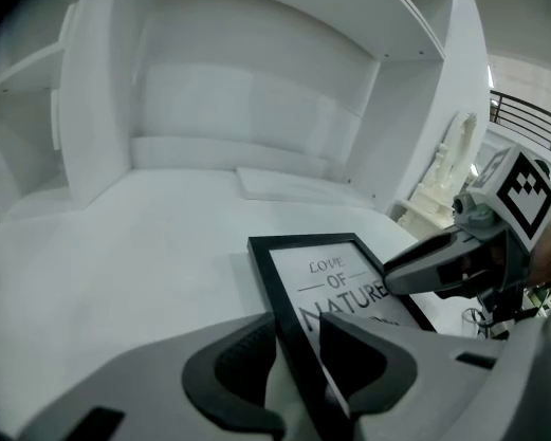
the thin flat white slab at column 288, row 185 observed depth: 39 cm.
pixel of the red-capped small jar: Red-capped small jar not visible.
